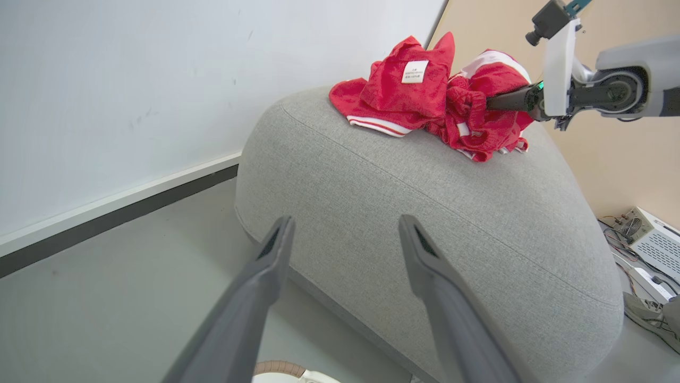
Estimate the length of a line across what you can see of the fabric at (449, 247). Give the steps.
True size ≈ 52.8 cm
Opposite edges: (236, 211), (617, 276)
Apparent size = √((617 − 236)² + (276 − 211)²) = 387 px
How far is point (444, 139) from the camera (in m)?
0.36
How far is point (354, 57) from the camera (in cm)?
89.6
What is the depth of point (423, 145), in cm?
34.7
